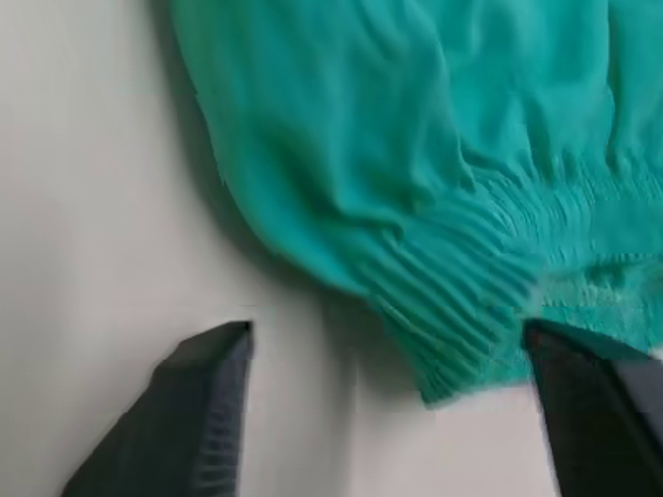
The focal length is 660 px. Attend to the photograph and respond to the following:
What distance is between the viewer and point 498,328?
0.12 m

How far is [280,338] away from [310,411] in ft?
0.05

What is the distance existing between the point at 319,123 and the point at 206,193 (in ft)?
0.07

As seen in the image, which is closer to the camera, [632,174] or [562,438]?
[562,438]

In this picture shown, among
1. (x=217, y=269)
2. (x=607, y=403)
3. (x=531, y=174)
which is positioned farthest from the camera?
(x=531, y=174)

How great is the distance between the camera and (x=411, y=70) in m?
0.10

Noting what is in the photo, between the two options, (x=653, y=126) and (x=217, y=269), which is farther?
(x=653, y=126)

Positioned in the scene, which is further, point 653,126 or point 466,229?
point 653,126

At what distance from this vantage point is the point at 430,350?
118mm

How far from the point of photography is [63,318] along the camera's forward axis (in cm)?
8.5

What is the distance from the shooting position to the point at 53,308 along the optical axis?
84mm

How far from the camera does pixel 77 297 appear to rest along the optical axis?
86 mm

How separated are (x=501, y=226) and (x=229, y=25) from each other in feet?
0.21

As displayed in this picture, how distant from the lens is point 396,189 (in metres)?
0.11

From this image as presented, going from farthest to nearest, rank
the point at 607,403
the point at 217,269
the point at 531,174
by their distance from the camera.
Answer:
the point at 531,174 → the point at 217,269 → the point at 607,403

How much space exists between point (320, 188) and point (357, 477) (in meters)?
0.06

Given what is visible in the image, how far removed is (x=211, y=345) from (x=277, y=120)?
0.04m

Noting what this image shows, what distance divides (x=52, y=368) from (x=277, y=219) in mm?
39

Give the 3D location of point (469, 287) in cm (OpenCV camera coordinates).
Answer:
(2.5, 0.7, 11.6)

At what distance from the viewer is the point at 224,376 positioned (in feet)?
0.25

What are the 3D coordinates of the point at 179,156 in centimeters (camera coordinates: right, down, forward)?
(-2.3, -1.4, 9.9)

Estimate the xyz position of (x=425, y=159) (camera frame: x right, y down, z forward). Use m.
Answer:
(0.016, -0.015, 0.111)

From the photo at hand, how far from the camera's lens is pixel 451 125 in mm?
113
